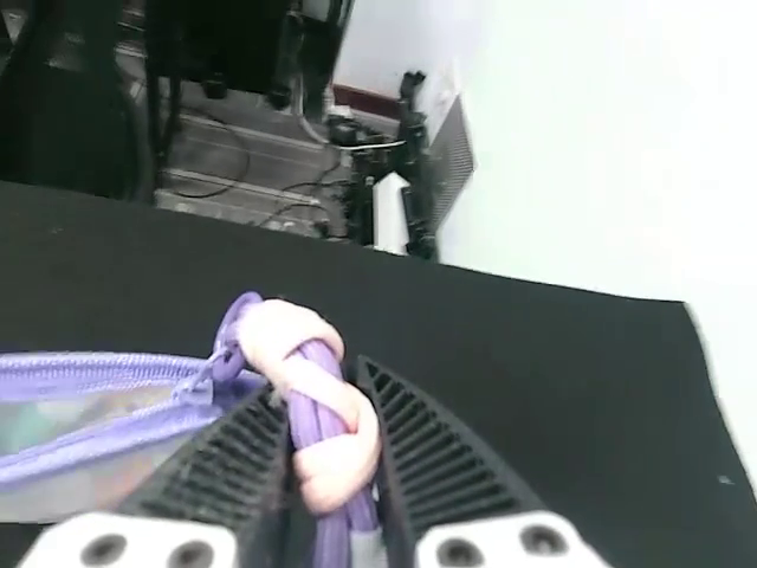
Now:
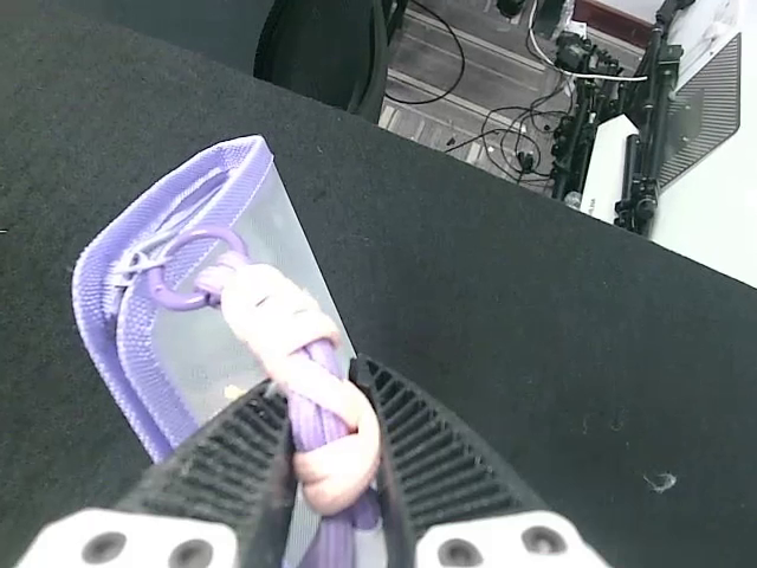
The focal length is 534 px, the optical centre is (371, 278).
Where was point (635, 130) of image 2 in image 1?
[406, 183]
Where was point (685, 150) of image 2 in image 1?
[445, 192]
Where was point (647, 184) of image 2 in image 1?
[422, 224]
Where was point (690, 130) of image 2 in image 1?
[445, 176]
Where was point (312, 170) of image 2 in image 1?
[42, 245]
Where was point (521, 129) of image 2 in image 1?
[312, 201]
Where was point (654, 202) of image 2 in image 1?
[432, 238]
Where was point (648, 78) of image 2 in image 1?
[406, 141]
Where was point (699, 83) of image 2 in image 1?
[442, 138]
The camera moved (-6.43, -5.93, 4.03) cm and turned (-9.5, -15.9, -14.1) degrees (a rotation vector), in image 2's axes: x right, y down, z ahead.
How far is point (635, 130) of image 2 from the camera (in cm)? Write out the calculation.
Same point in image 1: (406, 183)
Lens distortion: small
Corrected for the turn = (406, 183) rotated by (9.5, 15.9, 14.1) degrees = (603, 111)
Parallax in x = 603 - 635 = -32 px
Pixels from centre = 603 - 371 = 232 px
Depth = (focal length * move right - pixels from centre * move ahead) / parallax = (534 * (-6.43) - 232 * 4.03) / (-32) = (-3433.62 - 934.96) / (-32) = -4368.58 / (-32) = 136.5 cm
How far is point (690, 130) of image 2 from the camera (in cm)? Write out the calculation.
Same point in image 1: (445, 176)
Lens distortion: small
Corrected for the turn = (445, 176) rotated by (9.5, 15.9, 14.1) degrees = (652, 111)
Parallax in x = 652 - 690 = -38 px
Pixels from centre = 652 - 371 = 281 px
Depth = (focal length * move right - pixels from centre * move ahead) / parallax = (534 * (-6.43) - 281 * 4.03) / (-38) = (-3433.62 - 1132.43) / (-38) = -4566.05 / (-38) = 120.2 cm
